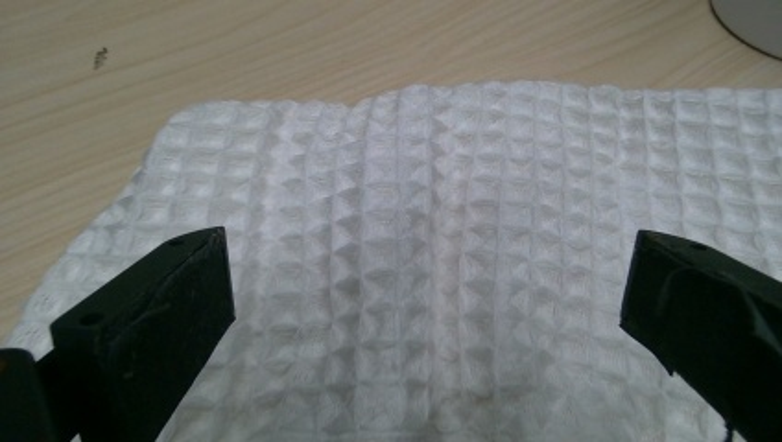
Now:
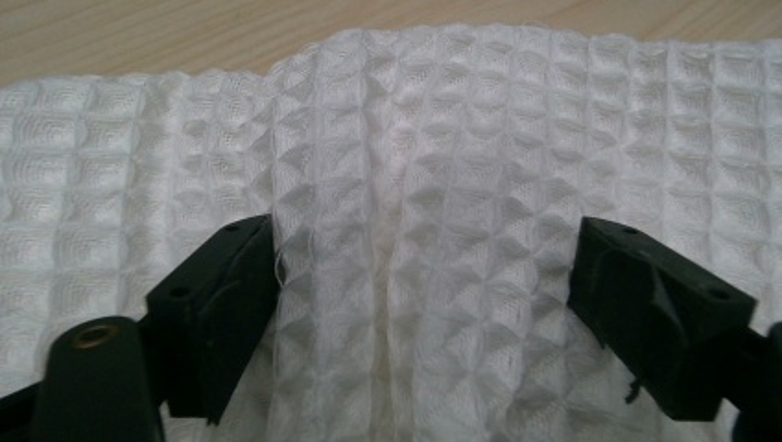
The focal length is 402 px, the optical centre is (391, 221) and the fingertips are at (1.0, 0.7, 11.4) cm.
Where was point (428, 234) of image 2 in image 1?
[487, 230]
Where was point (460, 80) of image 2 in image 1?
[499, 121]
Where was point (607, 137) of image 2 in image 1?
[606, 158]
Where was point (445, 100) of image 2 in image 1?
[491, 135]
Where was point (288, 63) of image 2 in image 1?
[373, 101]
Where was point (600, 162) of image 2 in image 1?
[603, 175]
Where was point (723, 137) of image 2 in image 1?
[685, 156]
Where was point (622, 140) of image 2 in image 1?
[617, 160]
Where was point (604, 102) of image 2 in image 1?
[601, 133]
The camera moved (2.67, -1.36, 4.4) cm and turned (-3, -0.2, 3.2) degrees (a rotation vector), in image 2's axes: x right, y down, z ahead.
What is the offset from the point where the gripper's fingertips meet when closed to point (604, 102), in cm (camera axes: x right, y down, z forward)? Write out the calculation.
In image 1: (601, 133)
Lens distortion: small
Corrected for the turn = (601, 133) rotated by (3, 0.2, -3.2) degrees = (600, 99)
Parallax in x = 600 - 604 = -4 px, too small to triangulate
Depth: about 12.6 cm
Right of the camera = (x - centre x) * depth / focal length = (604 - 391) * 12.6 / 402 = 6.7 cm
Down from the camera = (y - centre y) * depth / focal length = (102 - 221) * 12.6 / 402 = -3.7 cm
Offset = (right, down, depth) - fingertips = (6.7, -3.7, 12.6) - (1.0, 0.7, 11.4) = (5.7, -4.4, 1.2) cm
Between the fingers? no
